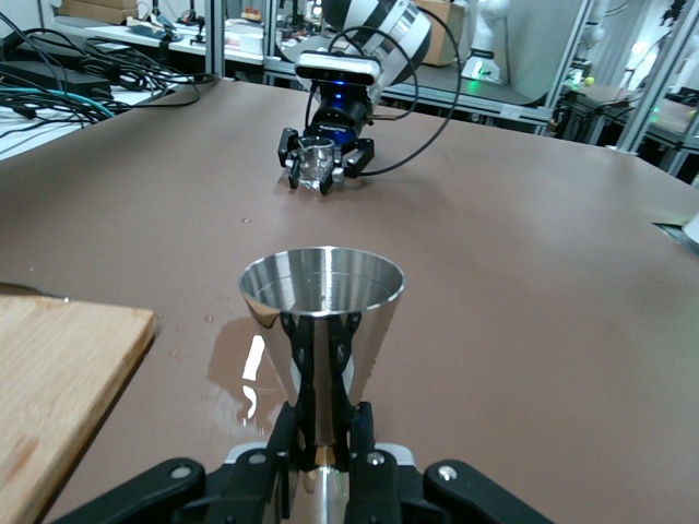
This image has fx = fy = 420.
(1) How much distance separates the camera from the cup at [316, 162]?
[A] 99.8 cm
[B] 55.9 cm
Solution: B
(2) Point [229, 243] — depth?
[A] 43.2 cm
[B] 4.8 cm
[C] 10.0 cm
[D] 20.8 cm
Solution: A
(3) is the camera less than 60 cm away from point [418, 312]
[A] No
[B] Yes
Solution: B
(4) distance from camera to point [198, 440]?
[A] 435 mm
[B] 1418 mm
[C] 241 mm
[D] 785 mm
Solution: C
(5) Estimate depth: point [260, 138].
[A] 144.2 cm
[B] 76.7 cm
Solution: B
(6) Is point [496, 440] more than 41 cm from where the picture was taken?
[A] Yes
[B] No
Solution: B
